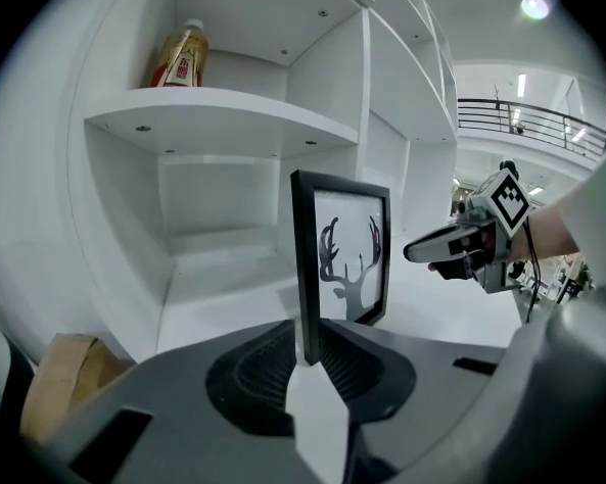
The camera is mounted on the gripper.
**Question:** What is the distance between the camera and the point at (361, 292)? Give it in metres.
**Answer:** around 0.187 metres

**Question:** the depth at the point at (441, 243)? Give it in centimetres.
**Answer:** around 15.6 centimetres

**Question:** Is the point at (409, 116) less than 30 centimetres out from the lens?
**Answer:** no

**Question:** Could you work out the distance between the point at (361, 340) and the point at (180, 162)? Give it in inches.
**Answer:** around 14.9 inches

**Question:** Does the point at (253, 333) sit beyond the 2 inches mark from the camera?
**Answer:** yes

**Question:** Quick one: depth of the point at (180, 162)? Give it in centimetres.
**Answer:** around 23.6 centimetres

